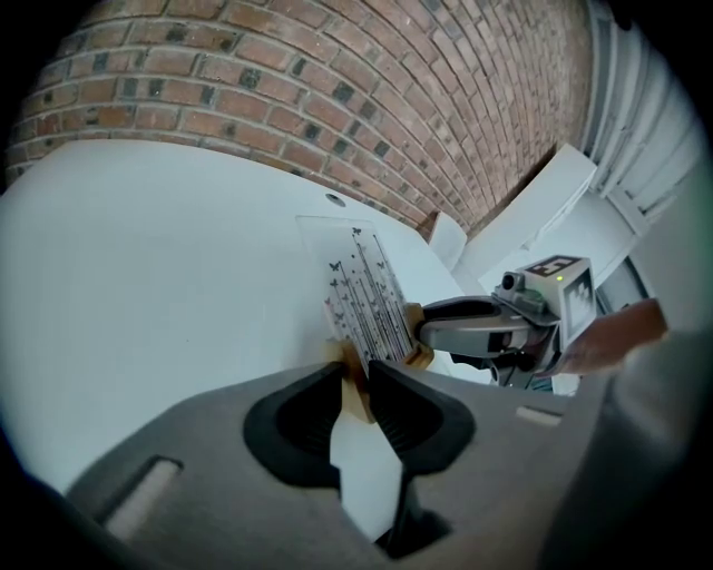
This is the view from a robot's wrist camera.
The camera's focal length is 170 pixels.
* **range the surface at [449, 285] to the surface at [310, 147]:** 582 millimetres
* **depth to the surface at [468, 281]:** 1011 millimetres
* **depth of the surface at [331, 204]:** 378 millimetres
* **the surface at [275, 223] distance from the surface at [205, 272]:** 126 millimetres
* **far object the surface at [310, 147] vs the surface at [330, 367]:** the surface at [310, 147]
